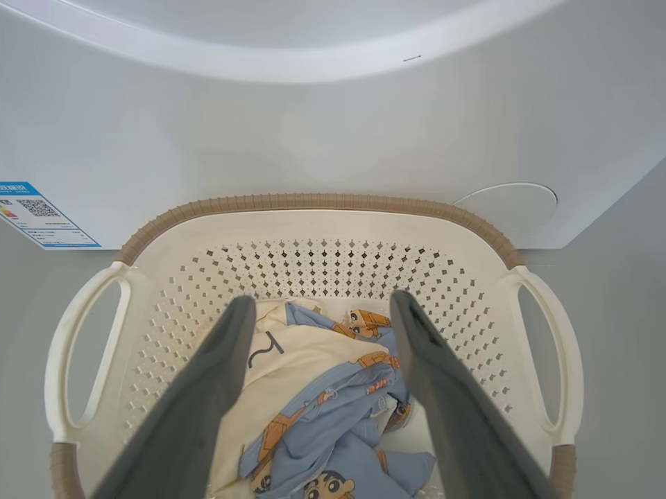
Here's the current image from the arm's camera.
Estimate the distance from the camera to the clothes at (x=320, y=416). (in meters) 0.281
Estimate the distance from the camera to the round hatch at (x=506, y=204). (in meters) 0.323
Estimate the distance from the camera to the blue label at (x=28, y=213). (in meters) 0.305
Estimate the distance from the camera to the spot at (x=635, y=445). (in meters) 0.318
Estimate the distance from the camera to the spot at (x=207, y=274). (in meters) 0.316
